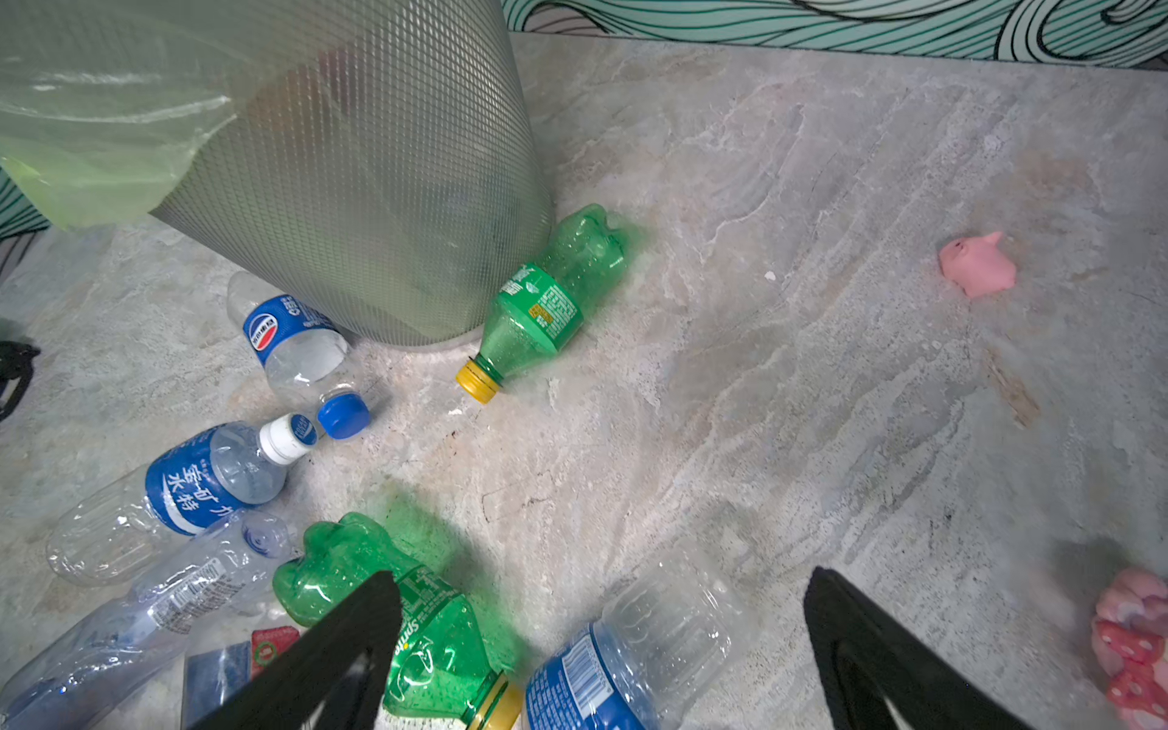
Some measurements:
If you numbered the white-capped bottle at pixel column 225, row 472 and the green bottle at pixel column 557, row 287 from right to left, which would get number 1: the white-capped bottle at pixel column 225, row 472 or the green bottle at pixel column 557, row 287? the green bottle
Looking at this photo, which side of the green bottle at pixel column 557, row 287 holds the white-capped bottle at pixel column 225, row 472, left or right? left
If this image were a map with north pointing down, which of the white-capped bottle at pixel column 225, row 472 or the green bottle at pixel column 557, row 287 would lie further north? the white-capped bottle
